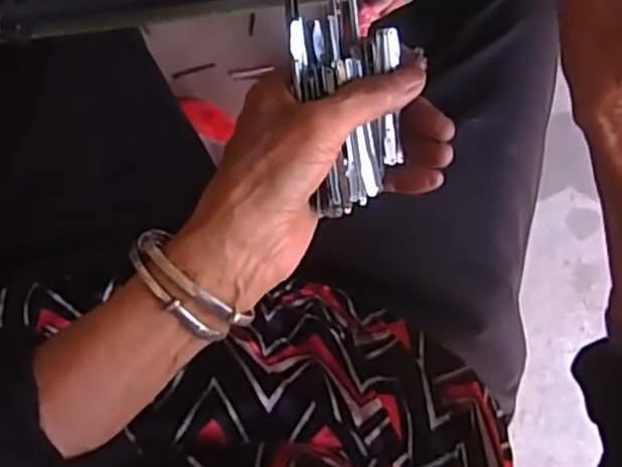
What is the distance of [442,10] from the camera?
0.53 meters

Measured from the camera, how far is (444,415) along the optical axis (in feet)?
1.37

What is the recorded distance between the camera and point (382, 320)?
0.44m

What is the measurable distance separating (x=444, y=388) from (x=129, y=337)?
220 millimetres

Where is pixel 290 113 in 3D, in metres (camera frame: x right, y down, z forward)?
(-0.010, -0.057, 0.301)

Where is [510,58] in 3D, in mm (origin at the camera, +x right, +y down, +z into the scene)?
(152, -138, 509)

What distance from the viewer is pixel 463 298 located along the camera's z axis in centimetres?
47.4

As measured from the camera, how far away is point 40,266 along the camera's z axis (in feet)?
1.42

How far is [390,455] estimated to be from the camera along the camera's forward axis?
0.38 m

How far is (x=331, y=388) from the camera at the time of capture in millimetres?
394

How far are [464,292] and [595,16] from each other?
22.6 cm

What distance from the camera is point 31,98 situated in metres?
0.46

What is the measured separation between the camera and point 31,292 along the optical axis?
42.7cm

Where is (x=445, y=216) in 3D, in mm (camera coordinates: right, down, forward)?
(89, -15, 467)
